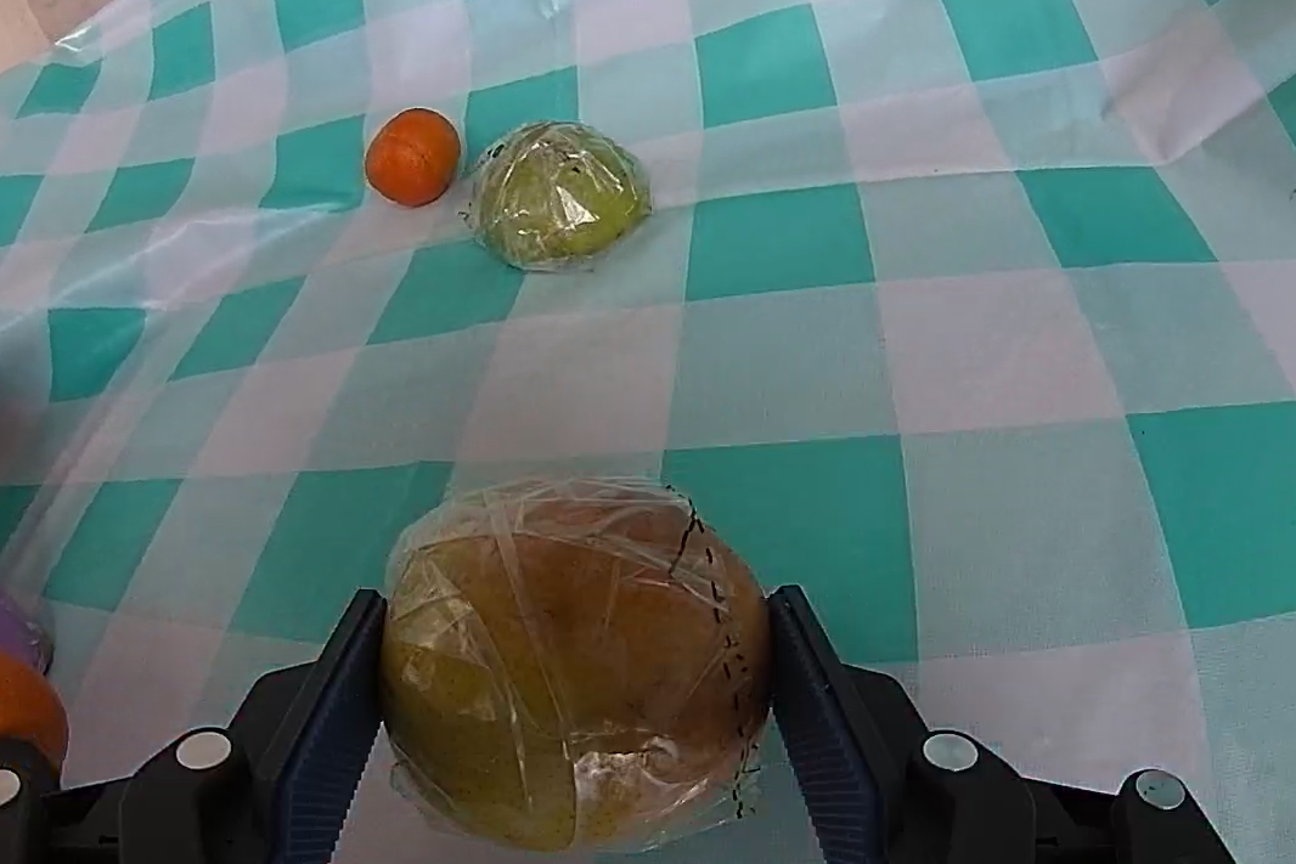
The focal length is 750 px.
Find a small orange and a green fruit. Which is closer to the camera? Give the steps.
Small orange: pixel (412, 158), depth ≈ 30.1 cm
Green fruit: pixel (564, 198), depth ≈ 24.3 cm
Comparison: 24.3 < 30.1
Answer: green fruit
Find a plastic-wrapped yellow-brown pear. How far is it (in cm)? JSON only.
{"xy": [576, 660], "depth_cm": 9.2}
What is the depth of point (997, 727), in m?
0.110
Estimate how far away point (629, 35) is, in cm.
32.0
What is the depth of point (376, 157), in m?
0.306
